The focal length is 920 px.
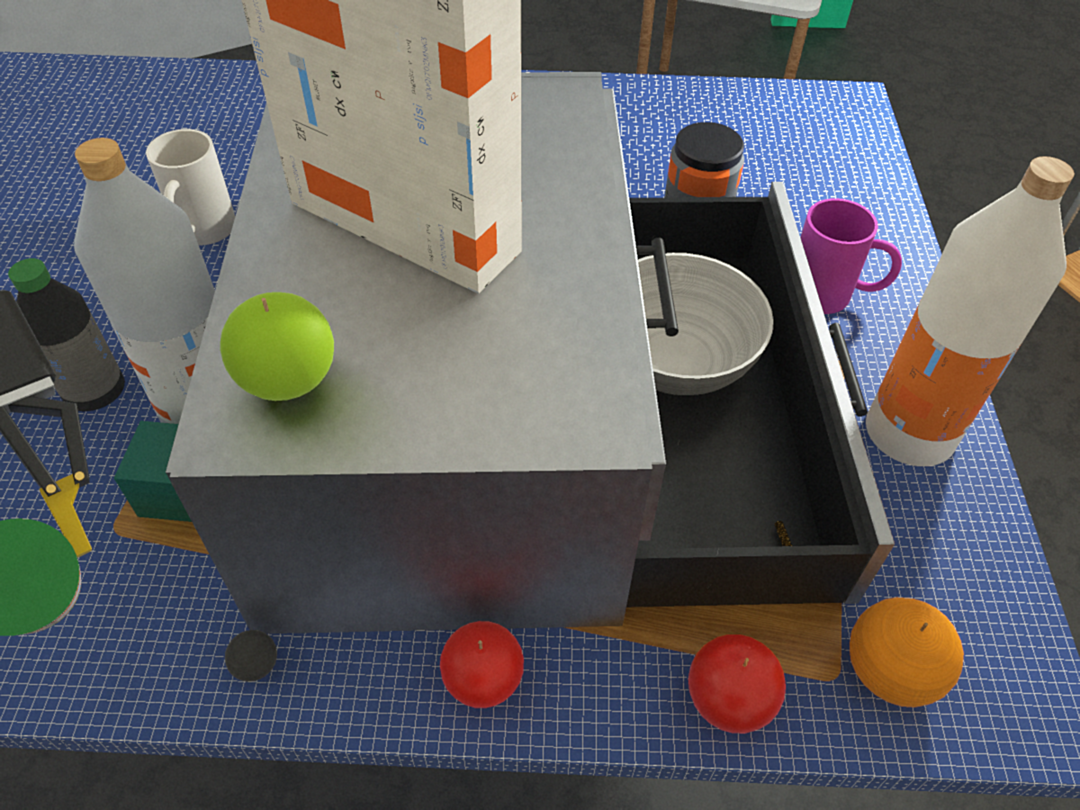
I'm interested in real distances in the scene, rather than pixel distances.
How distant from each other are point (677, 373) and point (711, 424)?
0.068 m

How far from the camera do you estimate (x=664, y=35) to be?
2.758 meters

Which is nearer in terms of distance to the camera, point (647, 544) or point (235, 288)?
point (235, 288)

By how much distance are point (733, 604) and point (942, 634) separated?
0.537 ft

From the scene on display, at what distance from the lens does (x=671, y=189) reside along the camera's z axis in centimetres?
104.3

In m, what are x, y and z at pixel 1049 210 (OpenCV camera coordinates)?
(0.374, -0.143, 0.676)

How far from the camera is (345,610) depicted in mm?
737

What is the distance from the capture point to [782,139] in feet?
3.959

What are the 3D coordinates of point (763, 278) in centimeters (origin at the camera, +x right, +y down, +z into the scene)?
(23.9, -13.5, 98.4)

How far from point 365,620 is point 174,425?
0.828 feet

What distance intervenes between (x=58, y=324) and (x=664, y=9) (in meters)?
2.713

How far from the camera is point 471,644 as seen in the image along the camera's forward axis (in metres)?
0.699

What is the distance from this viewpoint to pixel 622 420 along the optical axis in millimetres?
619

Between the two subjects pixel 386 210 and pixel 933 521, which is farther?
pixel 933 521

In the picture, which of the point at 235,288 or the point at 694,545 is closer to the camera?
the point at 235,288

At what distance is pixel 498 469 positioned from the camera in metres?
0.592

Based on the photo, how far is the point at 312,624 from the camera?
2.473ft
